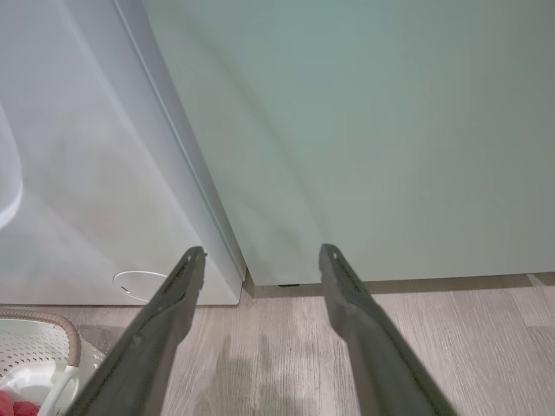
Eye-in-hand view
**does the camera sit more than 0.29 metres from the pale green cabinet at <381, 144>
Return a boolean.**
false

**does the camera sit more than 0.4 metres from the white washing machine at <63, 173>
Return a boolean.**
false

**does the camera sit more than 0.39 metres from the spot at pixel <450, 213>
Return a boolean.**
false

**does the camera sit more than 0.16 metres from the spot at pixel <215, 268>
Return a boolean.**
true

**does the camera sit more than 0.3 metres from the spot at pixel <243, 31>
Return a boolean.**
false

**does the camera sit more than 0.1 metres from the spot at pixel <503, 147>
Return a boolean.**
true

